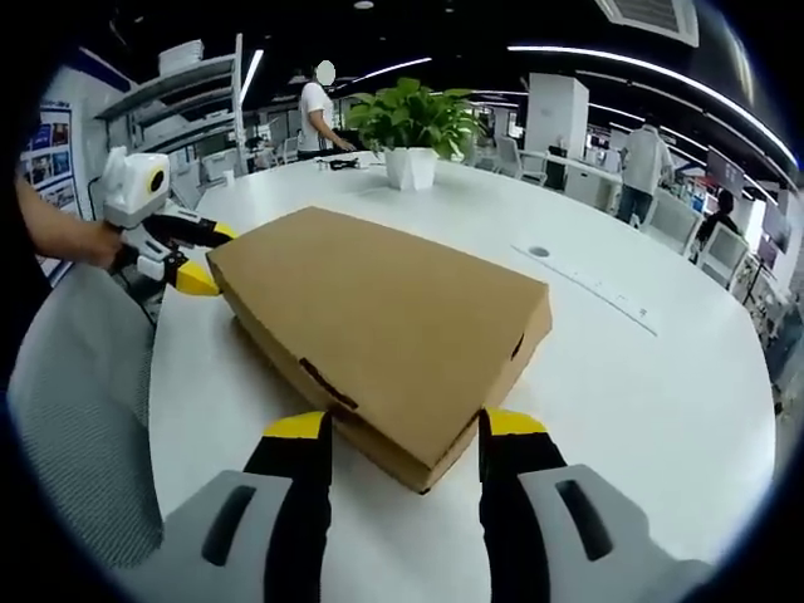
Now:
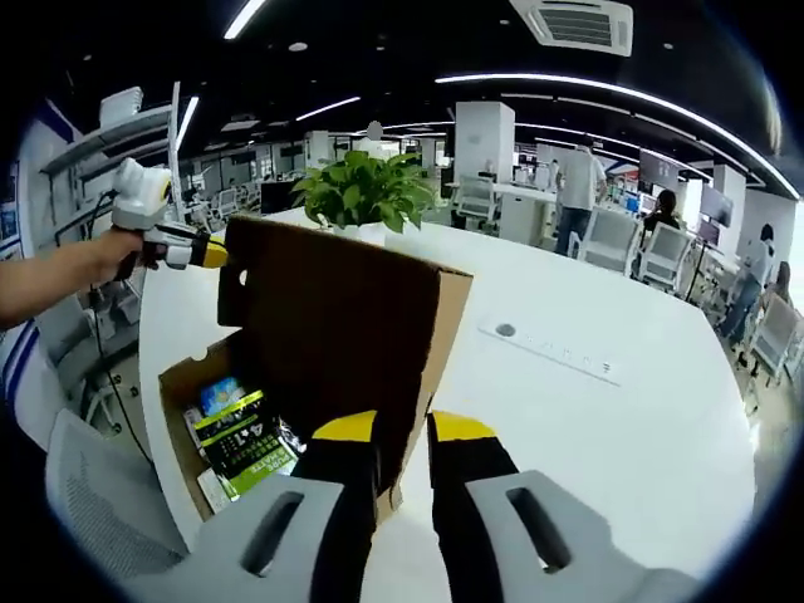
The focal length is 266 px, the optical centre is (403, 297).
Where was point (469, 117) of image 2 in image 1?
[542, 89]
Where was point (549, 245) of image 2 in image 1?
hidden
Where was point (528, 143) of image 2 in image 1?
[602, 127]
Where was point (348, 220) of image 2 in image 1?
[398, 143]
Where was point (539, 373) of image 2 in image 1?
[566, 293]
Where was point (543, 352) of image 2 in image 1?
[575, 278]
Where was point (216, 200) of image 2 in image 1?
[281, 148]
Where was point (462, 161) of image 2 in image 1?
[534, 133]
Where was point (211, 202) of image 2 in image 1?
[276, 149]
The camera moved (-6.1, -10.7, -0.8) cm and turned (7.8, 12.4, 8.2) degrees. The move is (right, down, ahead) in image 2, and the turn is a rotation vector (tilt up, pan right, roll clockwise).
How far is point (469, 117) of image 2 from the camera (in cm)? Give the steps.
In image 1: (542, 89)
Lens distortion: too large to triangulate
Estimated depth ≈ 457.6 cm
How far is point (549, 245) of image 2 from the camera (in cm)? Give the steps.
In image 1: hidden, so can't triangulate
Estimated depth ≈ 302.7 cm
